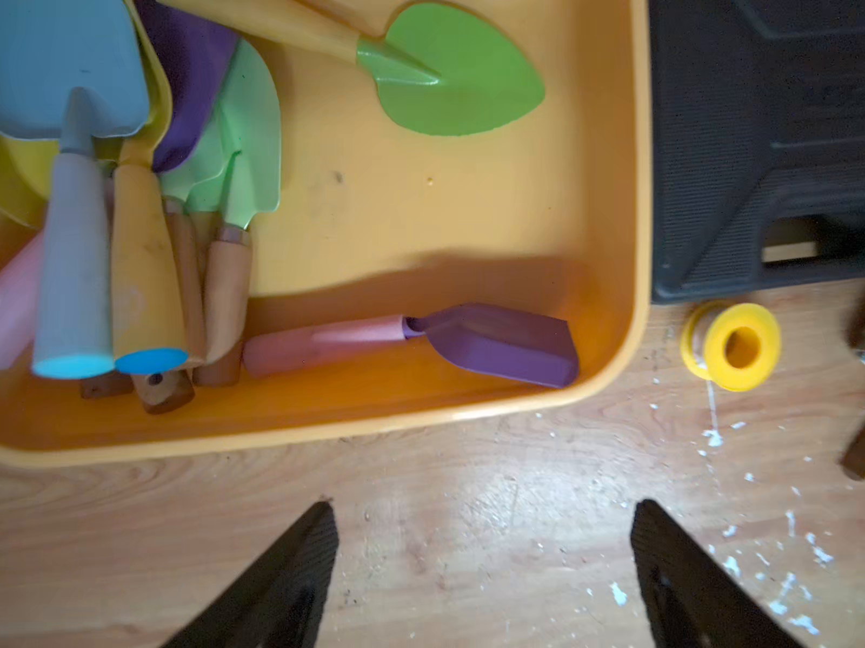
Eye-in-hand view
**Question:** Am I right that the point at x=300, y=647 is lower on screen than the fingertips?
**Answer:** yes

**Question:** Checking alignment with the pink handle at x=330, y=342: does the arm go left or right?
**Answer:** left

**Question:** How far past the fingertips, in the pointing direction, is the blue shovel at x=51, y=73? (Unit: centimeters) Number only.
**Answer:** 14.6

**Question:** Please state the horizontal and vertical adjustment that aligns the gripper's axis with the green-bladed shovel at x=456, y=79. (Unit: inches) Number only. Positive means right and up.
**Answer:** -0.6, 4.2

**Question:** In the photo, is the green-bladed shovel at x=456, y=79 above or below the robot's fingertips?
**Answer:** above

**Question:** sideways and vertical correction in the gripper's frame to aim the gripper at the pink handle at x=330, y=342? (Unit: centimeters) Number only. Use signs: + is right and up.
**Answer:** -8.9, -2.2

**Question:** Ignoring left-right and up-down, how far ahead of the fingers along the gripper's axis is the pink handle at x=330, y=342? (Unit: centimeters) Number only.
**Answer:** 12.2

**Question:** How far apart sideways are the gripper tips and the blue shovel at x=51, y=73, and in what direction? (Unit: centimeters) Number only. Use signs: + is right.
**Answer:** -21.0

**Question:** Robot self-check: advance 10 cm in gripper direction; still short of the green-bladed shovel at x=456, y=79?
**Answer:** yes

